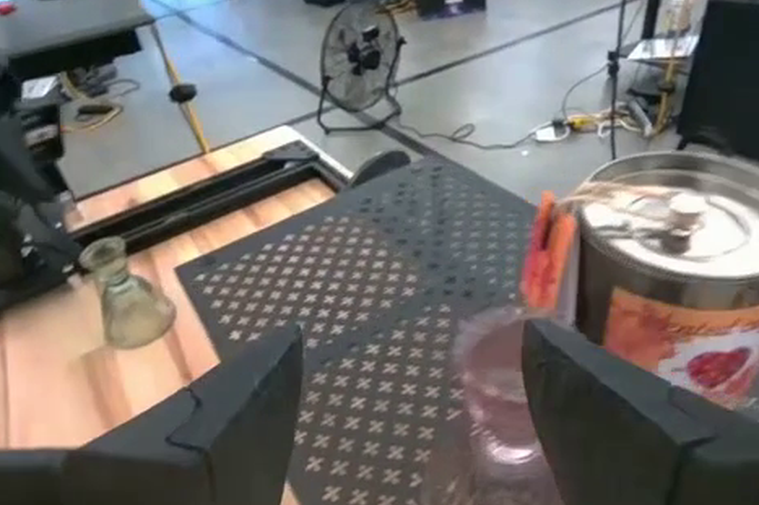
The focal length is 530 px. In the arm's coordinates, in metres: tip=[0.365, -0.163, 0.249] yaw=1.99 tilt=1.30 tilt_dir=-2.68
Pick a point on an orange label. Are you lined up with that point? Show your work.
Orange label: at (646, 332)
Where the gripper would land if lowered vertically: below the image
Error right in the image ≈ 0.079 m
Error up in the image ≈ 0.054 m
Image right, in the arm's axes = (cos(yaw), sin(yaw)) = (cos(1.99), sin(1.99)) = (-0.407, 0.913)
Image up, in the arm's axes = (-sin(yaw), cos(yaw)) = (-0.913, -0.407)
Move = error right × image right + error up × image up = 0.079 × (-0.407, 0.913) + 0.054 × (-0.913, -0.407) = (-0.081, 0.050) m
Goal = tip + move = (0.365, -0.163) + (-0.081, 0.050) = (0.284, -0.113) m
Length of the move = √((-0.081)² + 0.050²) = 0.095 m
Lined up (within 0.02 m)? 0.095 ≥ 0.02, so no
